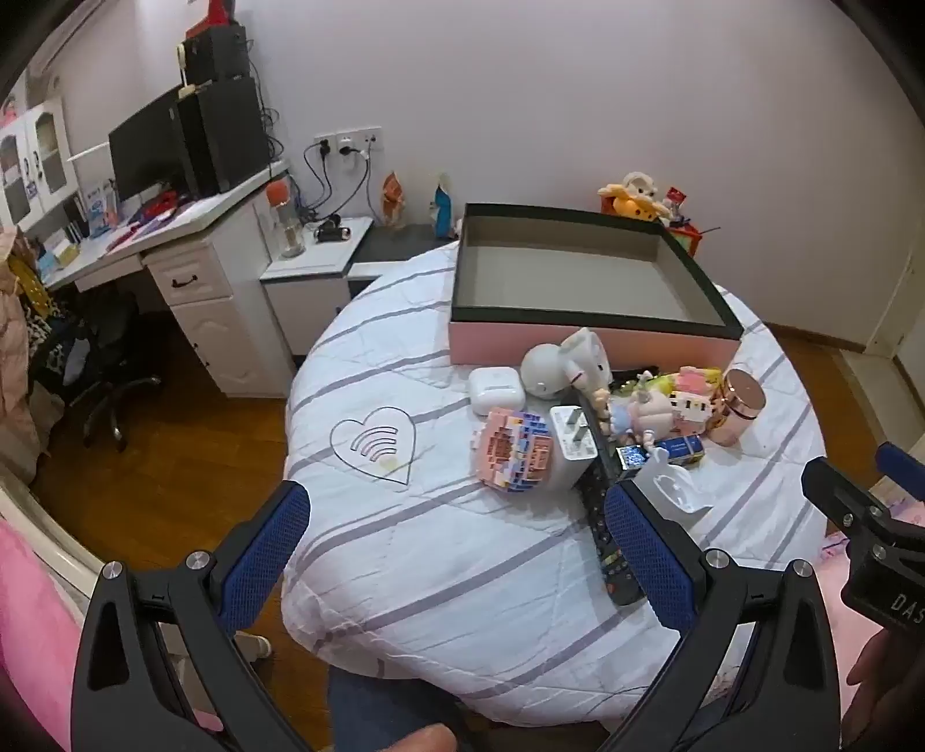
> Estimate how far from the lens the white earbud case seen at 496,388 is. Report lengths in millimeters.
270 millimeters.
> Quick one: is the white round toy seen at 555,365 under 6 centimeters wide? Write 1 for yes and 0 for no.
1
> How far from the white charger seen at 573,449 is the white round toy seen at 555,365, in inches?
3.0 inches.
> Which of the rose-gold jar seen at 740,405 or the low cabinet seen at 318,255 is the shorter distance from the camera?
The rose-gold jar.
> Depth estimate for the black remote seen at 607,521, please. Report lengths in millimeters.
101 millimeters.
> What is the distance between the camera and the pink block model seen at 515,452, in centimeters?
20.9 centimeters.
